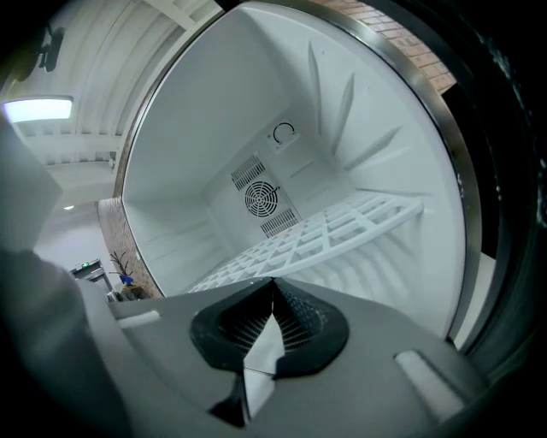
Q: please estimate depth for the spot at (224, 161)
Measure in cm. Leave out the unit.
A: 29.6
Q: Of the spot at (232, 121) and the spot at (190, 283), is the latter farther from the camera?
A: Yes
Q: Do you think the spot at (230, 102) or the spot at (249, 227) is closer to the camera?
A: spot at (230, 102)
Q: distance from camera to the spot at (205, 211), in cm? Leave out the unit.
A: 35.1
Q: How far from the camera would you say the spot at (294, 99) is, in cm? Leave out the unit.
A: 18.3
